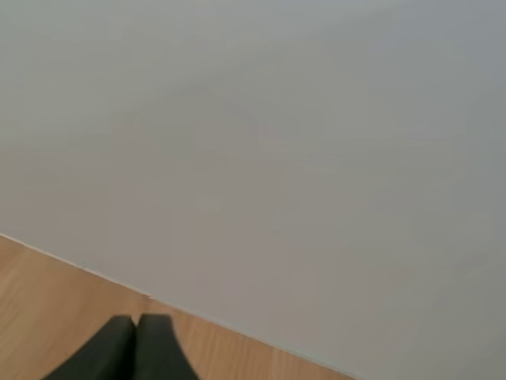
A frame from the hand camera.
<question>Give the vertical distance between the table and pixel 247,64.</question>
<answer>It's 24.6 centimeters up.</answer>
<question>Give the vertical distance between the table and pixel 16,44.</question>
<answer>It's 20.0 centimeters up.</answer>
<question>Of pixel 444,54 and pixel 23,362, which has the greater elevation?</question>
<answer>Pixel 444,54 is higher.</answer>
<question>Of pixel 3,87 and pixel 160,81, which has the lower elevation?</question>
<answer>It's pixel 3,87.</answer>
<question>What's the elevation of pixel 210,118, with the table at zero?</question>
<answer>Its height is 19.6 centimeters.</answer>
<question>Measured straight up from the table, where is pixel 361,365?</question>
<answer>Its height is 1.5 centimeters.</answer>
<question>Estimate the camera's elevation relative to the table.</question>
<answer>The camera is at 34.2 centimeters.</answer>
